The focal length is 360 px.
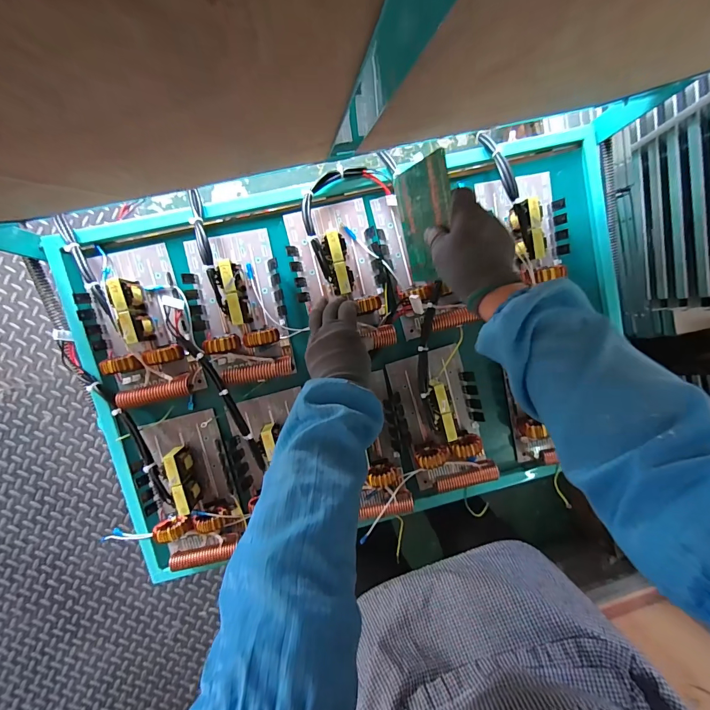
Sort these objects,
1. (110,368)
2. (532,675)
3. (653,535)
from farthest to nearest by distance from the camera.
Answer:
(110,368), (532,675), (653,535)

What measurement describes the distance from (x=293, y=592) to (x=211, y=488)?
38.5cm

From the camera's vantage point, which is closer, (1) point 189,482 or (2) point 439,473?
(1) point 189,482

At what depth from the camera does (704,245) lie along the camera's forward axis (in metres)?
0.522

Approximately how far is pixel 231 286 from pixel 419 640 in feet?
1.770

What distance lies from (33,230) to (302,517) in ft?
1.964

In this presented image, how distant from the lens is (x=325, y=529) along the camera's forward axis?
0.900 feet

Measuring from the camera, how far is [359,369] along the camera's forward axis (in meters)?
0.450

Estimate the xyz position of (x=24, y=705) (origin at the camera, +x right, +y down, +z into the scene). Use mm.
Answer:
(-951, 1008, 1038)

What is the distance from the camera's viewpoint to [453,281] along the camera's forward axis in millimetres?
389

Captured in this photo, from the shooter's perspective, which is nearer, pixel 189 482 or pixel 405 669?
pixel 405 669

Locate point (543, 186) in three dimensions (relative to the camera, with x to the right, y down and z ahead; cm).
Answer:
(31.3, -27.9, 59.8)

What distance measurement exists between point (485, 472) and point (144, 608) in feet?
3.543

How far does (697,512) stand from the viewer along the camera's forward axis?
0.702ft

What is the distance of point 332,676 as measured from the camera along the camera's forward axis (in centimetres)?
21.8

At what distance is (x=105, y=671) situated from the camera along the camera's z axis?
3.443 ft

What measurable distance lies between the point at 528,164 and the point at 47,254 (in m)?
0.770

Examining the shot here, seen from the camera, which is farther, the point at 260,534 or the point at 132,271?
the point at 132,271

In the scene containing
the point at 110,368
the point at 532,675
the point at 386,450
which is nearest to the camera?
the point at 532,675

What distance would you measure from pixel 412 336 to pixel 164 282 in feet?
1.279

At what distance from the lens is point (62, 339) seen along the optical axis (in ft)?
1.687

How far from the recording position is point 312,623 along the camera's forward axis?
0.732 ft

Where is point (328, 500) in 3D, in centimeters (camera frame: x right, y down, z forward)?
(-2.2, 11.9, 29.5)
